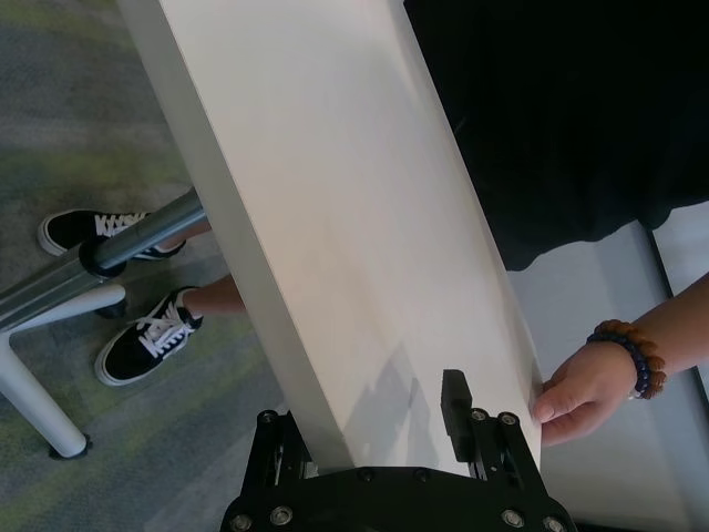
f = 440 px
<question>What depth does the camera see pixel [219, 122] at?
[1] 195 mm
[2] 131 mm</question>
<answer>2</answer>
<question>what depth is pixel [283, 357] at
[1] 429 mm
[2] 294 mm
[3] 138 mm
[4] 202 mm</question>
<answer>3</answer>
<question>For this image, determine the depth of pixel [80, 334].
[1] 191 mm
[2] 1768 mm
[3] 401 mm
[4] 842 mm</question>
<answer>4</answer>
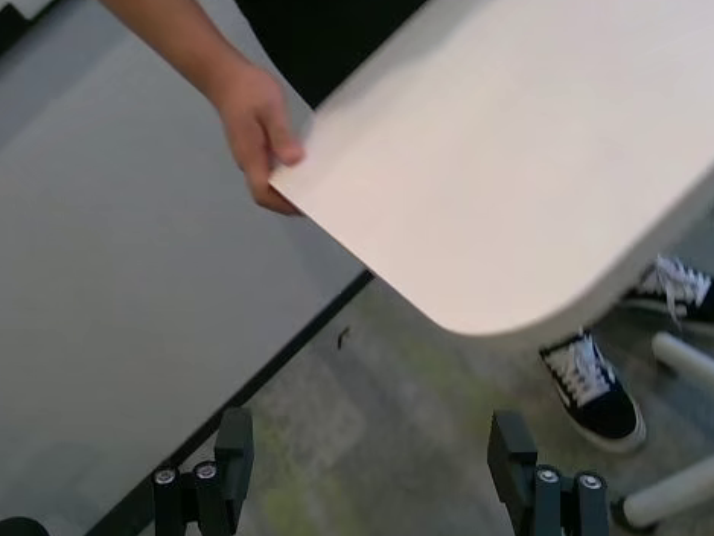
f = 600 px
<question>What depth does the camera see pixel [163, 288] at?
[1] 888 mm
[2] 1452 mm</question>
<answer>2</answer>
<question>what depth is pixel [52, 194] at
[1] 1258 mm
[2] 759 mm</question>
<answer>1</answer>
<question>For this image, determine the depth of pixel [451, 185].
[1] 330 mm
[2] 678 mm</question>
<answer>1</answer>
